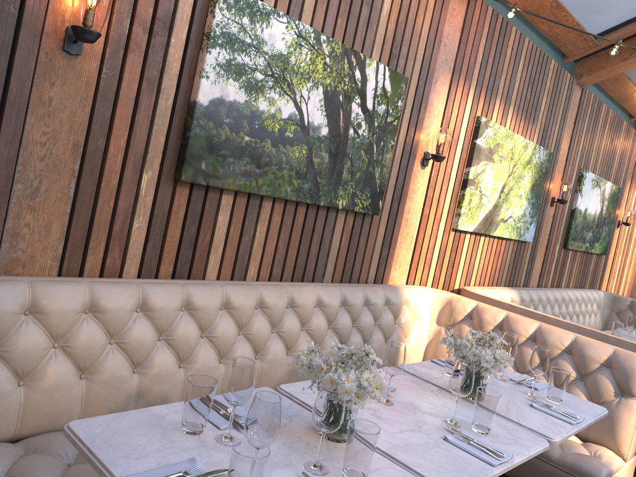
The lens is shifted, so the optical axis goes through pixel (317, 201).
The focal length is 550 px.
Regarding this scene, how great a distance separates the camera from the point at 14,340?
208cm

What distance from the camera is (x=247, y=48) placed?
2.84 meters

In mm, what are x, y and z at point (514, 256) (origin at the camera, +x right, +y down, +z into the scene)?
(2072, 577, 5793)

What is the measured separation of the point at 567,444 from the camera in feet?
10.4

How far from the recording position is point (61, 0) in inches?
88.3

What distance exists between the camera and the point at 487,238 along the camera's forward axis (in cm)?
528

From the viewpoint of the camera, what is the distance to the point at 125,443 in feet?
4.92

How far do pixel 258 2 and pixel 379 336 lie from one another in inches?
89.5

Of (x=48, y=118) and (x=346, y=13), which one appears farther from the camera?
(x=346, y=13)

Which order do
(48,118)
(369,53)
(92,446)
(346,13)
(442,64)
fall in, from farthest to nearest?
1. (442,64)
2. (369,53)
3. (346,13)
4. (48,118)
5. (92,446)

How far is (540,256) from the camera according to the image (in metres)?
6.34

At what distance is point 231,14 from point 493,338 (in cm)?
203

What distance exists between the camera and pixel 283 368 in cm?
307

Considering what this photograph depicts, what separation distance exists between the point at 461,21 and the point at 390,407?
10.6 feet

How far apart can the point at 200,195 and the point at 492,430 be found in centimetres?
175

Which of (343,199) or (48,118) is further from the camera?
(343,199)

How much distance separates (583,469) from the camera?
116 inches

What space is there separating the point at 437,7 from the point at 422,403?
115 inches

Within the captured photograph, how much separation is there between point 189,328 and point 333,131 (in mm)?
1473

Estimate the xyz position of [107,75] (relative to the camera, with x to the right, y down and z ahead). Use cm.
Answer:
(-93, -55, 241)

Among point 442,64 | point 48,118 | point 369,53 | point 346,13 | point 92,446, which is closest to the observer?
point 92,446

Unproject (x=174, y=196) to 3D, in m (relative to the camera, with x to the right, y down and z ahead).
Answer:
(-0.72, -0.02, 2.76)

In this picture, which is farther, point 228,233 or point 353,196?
point 353,196
